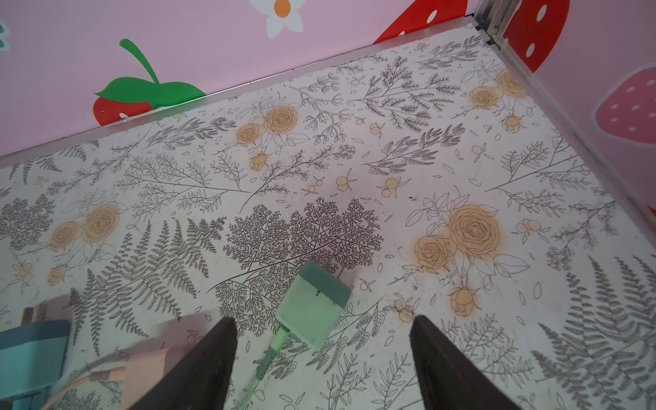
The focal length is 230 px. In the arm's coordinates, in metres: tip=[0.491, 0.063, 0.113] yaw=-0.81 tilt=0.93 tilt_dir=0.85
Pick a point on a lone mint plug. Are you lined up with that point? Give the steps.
Lone mint plug: pixel (312, 308)
Spot straight below the gripper: (339, 328)
Error right in the image ≈ -0.017 m
Error up in the image ≈ 0.012 m
Image right, in the arm's axes = (cos(yaw), sin(yaw)) = (cos(-0.81), sin(-0.81)) = (0.689, -0.724)
Image up, in the arm's axes = (-sin(yaw), cos(yaw)) = (0.724, 0.689)
Move = error right × image right + error up × image up = -0.017 × (0.689, -0.724) + 0.012 × (0.724, 0.689) = (-0.003, 0.021) m
Target = tip + move = (0.491, 0.063) + (-0.003, 0.021) = (0.488, 0.084) m
Distance to move = √((-0.003)² + 0.021²) = 0.021 m
Lined up (within 0.02 m)? 0.021 ≥ 0.02, so no
